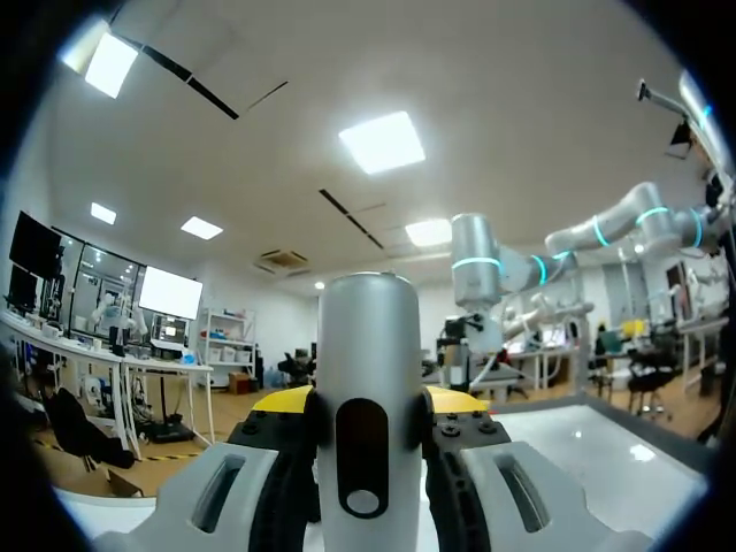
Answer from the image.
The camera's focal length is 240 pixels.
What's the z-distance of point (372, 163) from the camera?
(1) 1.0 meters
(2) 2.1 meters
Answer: 2
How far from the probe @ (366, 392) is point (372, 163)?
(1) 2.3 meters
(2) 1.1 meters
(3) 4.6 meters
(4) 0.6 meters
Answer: 1
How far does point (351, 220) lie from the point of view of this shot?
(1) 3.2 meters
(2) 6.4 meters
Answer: 1
